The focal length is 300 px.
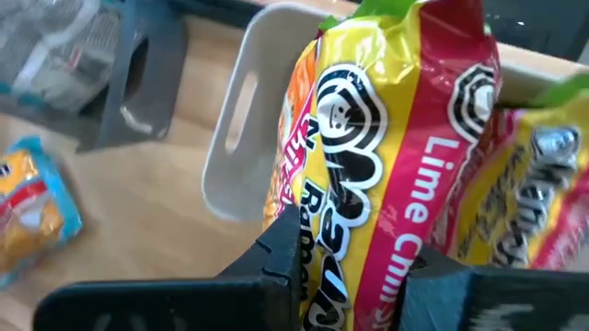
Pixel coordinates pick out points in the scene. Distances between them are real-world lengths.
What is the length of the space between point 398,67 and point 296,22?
0.476 ft

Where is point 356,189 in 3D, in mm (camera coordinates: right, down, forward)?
(12, 5, 63)

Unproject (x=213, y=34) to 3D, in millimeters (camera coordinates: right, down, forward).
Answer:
(-80, -120, 272)

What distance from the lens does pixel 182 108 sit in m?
0.28

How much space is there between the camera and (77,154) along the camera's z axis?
12.61 inches

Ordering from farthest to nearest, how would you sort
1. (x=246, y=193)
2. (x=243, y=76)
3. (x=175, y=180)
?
(x=175, y=180) > (x=246, y=193) > (x=243, y=76)

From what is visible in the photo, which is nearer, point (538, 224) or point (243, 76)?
point (538, 224)

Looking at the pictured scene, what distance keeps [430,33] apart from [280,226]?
5.8 centimetres

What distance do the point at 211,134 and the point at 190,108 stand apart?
3.4cm

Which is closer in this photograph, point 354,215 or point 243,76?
point 354,215

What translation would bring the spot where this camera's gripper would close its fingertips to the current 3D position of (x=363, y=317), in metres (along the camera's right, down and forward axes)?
(0.004, 0.016, -0.041)

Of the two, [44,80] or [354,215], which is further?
[44,80]

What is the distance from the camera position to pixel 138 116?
291mm

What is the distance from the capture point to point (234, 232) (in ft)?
0.93

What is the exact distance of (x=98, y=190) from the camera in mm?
317

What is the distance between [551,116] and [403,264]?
117mm

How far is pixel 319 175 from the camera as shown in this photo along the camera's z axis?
0.07 m

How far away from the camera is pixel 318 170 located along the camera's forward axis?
0.244 ft

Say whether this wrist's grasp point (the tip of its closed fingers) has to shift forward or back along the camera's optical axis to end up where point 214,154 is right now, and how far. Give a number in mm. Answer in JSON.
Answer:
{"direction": "forward", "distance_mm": 89}

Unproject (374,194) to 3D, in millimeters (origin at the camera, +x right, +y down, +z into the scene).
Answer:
(15, 6, 61)

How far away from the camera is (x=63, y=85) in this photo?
10.20 inches

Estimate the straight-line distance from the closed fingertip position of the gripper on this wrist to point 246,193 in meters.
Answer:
0.13

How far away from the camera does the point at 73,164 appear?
322 mm

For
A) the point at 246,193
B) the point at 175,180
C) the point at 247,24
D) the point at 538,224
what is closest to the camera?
the point at 538,224

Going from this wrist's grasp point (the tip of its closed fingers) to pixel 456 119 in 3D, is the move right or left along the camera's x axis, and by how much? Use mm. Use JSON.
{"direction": "right", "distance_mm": 19}

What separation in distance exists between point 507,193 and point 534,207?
0.037 feet

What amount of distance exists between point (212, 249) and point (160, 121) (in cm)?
13.5
